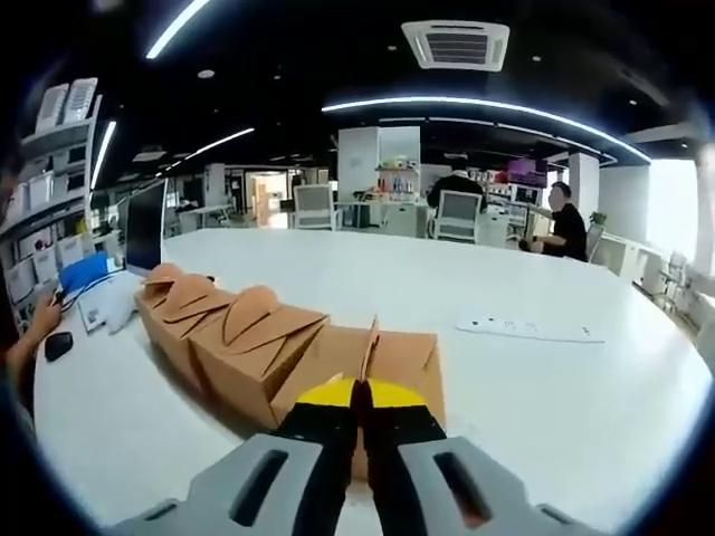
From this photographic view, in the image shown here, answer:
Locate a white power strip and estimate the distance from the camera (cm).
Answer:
[531,329], 29.9 cm

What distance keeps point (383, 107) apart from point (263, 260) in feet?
15.55

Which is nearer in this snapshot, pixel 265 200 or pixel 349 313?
pixel 349 313

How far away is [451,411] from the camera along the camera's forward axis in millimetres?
187

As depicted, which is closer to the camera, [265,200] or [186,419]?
[186,419]

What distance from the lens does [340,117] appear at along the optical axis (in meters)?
4.51

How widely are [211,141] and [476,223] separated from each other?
5.54 m

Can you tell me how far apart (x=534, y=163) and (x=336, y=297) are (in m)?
3.08

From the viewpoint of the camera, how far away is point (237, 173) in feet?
15.09

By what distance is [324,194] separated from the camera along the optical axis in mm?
2548

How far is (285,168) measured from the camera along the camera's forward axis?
479.0cm

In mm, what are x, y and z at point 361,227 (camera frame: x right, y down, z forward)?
(6, -845, 4728)

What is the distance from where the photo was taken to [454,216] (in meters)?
2.34

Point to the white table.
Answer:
[559,413]

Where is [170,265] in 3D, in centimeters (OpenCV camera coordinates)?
(-27.7, -0.5, 25.8)

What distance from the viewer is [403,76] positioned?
255.1 cm

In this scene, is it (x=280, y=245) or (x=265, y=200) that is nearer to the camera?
(x=280, y=245)

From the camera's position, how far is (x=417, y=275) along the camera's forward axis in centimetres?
53.4

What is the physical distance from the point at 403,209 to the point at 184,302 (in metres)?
2.99
